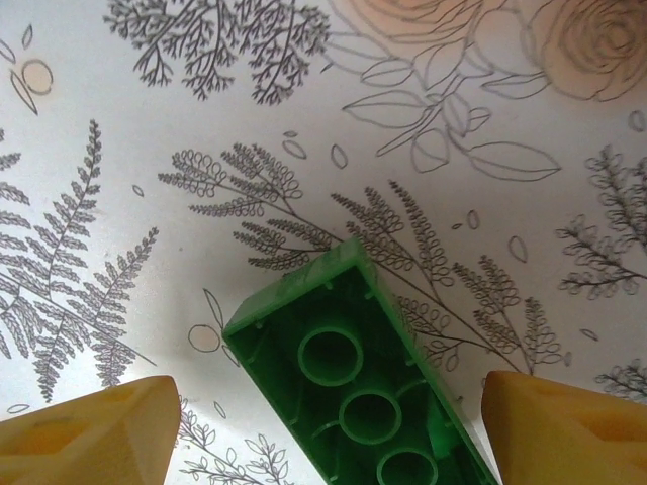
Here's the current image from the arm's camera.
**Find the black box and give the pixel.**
I can't answer that: there isn't a black box in the photo.

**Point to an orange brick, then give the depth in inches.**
I don't see the orange brick anywhere in the frame.

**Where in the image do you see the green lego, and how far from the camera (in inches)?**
(x=354, y=379), 3.2 inches

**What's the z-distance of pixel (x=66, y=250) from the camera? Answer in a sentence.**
That's 3.9 inches.

